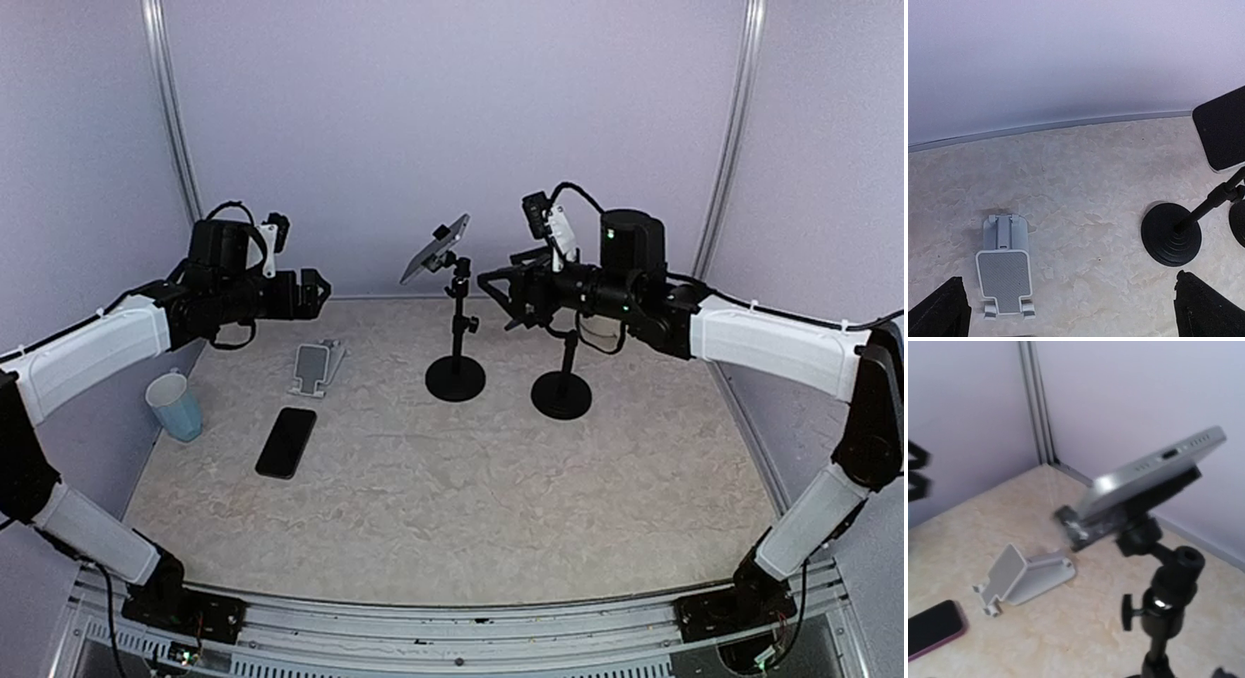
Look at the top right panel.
Side offset from my fingertips to the low grey desk stand at (1005, 269)? In millimetres, please. left by 76
Determine the axial distance between the fingertips and the low grey desk stand at (1005, 269). In millimetres, please. 133
